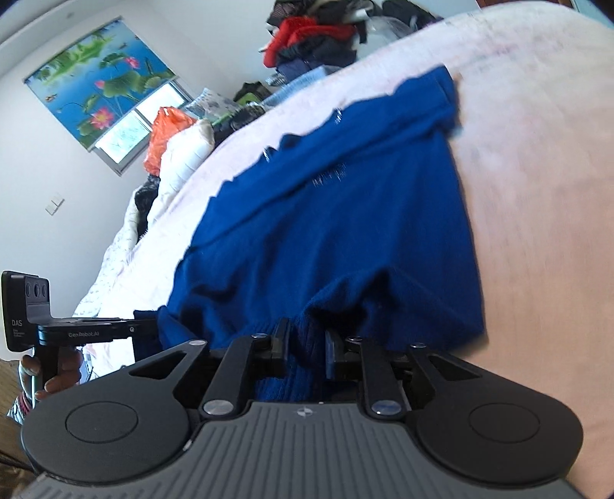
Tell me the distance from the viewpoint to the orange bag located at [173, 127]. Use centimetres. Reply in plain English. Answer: About 122 cm from the camera.
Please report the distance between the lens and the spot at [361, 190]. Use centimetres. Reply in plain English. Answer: 24 cm, roughly.
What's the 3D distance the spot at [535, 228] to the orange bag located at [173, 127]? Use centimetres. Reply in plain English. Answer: Somewhere around 150 cm.
